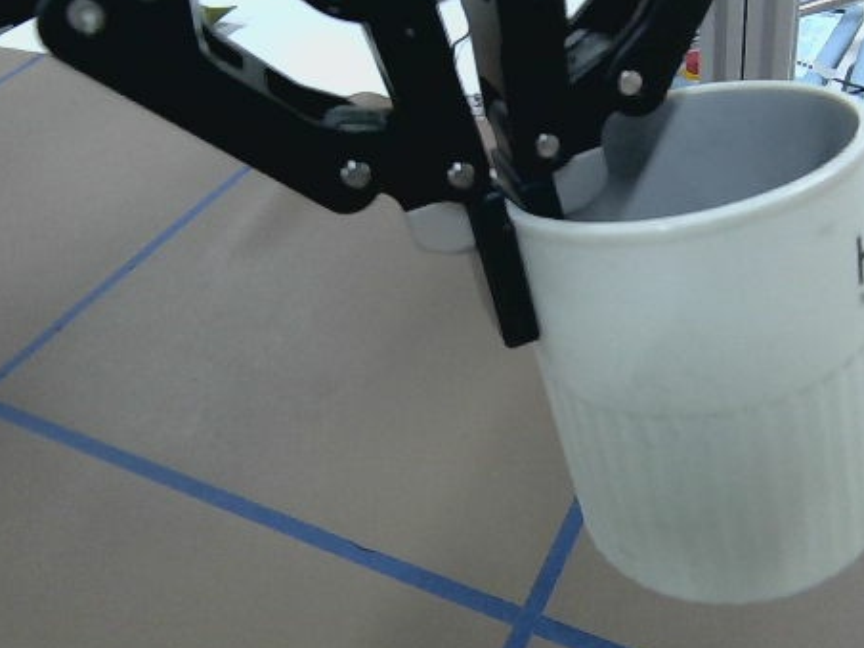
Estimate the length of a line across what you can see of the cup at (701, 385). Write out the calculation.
Actual size ≈ 12.1 cm
Edges: (685, 89), (713, 600)
Size in the image = sqrt((713 - 685)^2 + (600 - 89)^2) = 512 px
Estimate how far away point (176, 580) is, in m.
0.443
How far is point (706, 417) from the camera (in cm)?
18.4
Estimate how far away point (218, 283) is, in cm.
63.0
